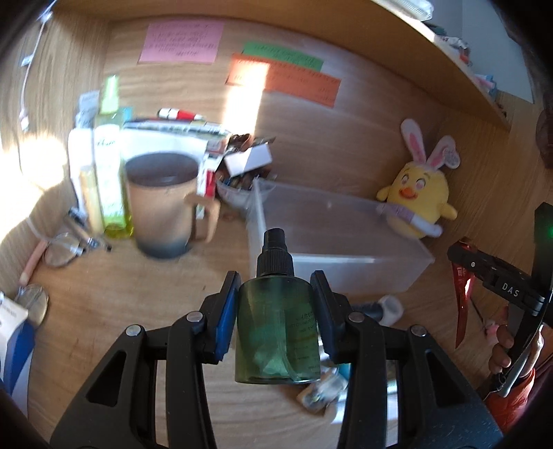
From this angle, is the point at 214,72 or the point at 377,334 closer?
the point at 377,334

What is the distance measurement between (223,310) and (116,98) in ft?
0.809

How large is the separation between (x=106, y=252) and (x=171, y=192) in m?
0.142

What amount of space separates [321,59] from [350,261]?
0.358 meters

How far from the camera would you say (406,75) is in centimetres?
31.5

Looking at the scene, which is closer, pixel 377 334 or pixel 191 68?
pixel 377 334

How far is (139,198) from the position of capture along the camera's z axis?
0.181 m

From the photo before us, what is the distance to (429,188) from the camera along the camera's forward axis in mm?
356

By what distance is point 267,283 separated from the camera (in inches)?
3.79

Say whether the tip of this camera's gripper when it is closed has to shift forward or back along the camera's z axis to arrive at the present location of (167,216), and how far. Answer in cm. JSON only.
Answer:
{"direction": "forward", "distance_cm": 7.2}

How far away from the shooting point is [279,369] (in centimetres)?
6.7

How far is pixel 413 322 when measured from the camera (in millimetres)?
236

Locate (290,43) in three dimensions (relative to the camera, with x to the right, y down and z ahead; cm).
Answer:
(2.5, -32.1, 27.8)

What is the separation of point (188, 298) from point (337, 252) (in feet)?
0.767

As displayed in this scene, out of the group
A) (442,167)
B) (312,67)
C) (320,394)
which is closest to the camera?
(320,394)

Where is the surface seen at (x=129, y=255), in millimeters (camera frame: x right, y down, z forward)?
(-192, 42, 226)

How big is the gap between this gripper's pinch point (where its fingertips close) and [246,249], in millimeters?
171

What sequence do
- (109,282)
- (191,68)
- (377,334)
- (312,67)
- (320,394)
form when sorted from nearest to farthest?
(377,334)
(320,394)
(109,282)
(191,68)
(312,67)

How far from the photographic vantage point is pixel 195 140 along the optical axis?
0.233 m

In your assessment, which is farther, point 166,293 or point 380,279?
point 380,279

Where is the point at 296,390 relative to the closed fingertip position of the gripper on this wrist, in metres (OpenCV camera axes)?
(0.018, 0.117, 0.018)

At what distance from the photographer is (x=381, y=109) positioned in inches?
14.80

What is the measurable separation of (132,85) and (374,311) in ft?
1.731

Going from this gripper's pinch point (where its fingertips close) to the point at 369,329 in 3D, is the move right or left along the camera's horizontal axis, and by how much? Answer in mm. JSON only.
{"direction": "right", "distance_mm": 34}

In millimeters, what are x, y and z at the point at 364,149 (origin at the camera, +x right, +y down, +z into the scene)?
(198, -167, 429)

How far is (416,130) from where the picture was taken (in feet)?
1.237

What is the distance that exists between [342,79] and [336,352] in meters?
0.437
